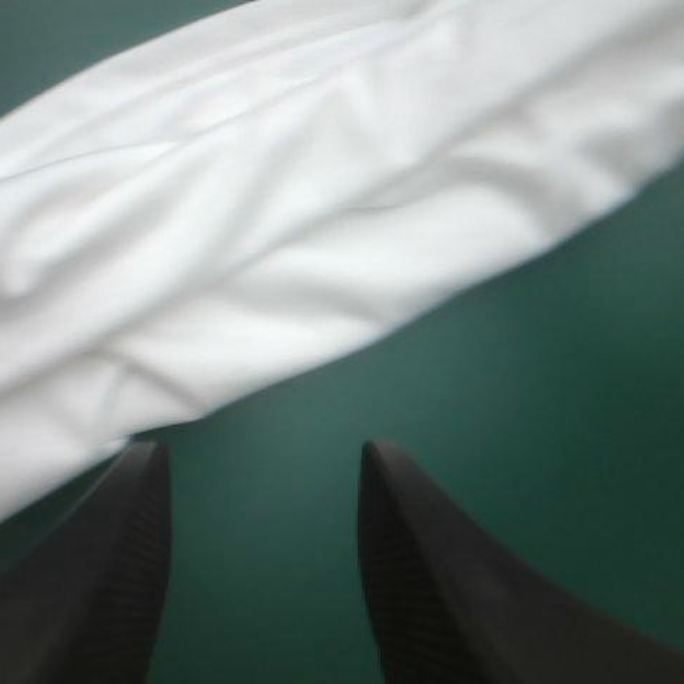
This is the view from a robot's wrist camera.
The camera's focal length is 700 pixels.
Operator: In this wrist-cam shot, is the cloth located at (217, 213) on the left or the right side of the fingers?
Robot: left
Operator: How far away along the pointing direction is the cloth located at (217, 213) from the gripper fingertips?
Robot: about 18.1cm
